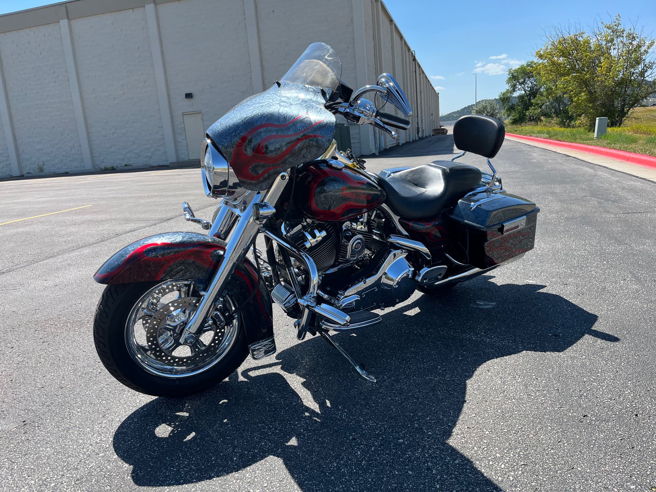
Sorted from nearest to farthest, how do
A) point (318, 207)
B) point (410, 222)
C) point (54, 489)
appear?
point (54, 489), point (318, 207), point (410, 222)

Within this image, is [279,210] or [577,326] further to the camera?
[577,326]

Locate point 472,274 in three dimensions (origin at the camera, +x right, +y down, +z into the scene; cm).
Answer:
(111, 22, 362)

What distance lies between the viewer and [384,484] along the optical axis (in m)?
2.00

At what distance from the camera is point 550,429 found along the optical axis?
7.52ft

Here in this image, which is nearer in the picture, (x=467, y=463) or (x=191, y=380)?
(x=467, y=463)

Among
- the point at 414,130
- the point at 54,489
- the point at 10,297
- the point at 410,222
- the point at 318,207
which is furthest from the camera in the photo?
the point at 414,130

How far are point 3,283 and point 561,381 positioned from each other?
5.32 meters

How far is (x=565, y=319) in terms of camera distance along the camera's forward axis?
11.4 feet

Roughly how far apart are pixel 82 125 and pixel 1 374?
25788 mm

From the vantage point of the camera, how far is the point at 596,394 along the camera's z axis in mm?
2549

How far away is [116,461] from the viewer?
7.29 ft

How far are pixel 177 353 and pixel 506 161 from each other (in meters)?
13.0

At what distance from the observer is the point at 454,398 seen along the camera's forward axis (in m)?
2.60

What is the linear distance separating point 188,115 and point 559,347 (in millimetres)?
24231

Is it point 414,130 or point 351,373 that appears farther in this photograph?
point 414,130

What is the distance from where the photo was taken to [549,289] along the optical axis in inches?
161

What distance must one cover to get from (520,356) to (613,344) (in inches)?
24.8

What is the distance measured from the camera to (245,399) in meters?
2.67

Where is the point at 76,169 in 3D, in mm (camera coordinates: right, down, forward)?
(-13925, -4239, 26078)

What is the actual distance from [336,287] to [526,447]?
133 centimetres

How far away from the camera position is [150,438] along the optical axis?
93.7 inches

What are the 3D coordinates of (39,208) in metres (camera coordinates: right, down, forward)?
(-6.37, -0.82, 10.41)
